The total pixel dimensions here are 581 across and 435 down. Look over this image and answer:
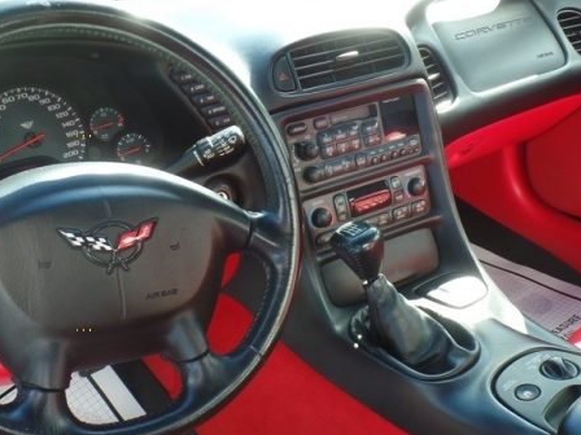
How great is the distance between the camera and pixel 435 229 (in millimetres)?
1506

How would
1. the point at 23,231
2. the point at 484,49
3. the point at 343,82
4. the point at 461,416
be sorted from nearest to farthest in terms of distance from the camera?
1. the point at 23,231
2. the point at 461,416
3. the point at 343,82
4. the point at 484,49

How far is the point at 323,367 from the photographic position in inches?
51.2

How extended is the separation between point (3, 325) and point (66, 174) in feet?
0.55

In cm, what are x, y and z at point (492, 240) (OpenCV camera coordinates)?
(56, 6, 227)

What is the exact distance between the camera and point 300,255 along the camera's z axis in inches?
38.5

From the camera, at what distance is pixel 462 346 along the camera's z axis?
4.01ft

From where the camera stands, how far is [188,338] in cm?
93

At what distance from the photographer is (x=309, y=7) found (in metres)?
1.47

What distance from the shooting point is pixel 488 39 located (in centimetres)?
181

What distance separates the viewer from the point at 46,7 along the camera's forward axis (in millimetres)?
842

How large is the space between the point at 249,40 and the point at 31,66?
1.15ft

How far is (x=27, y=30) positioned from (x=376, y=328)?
64 centimetres

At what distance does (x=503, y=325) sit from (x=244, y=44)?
0.61 meters

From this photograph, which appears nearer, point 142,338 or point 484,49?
point 142,338

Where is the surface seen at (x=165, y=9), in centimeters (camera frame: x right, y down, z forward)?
(-21, -34, 141)

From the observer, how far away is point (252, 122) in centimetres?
98

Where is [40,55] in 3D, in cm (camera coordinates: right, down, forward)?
(-35, -23, 119)

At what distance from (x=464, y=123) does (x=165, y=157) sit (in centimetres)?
67

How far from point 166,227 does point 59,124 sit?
1.34 ft

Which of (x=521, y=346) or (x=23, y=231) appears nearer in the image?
(x=23, y=231)

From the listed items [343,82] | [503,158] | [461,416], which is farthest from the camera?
[503,158]

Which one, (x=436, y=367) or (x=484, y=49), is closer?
(x=436, y=367)
